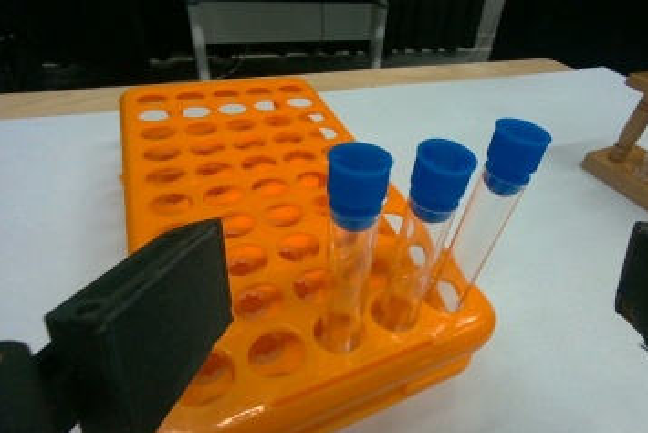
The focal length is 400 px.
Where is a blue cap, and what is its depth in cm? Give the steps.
Position in the image: (360, 159)
Edge pixels: (359, 143), (359, 229)
Apparent size = 229 - 143 = 86 px
True size ≈ 2.2 cm
Depth = focal length × true size / apparent size = 400 × 2.2 / 86 = 10.2 cm
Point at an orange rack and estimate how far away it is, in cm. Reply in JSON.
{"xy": [227, 141], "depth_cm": 22.5}
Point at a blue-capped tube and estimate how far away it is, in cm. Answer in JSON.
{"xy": [446, 161], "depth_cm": 10.7}
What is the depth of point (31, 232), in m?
0.217
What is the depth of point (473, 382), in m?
0.184
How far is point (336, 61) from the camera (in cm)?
216.7
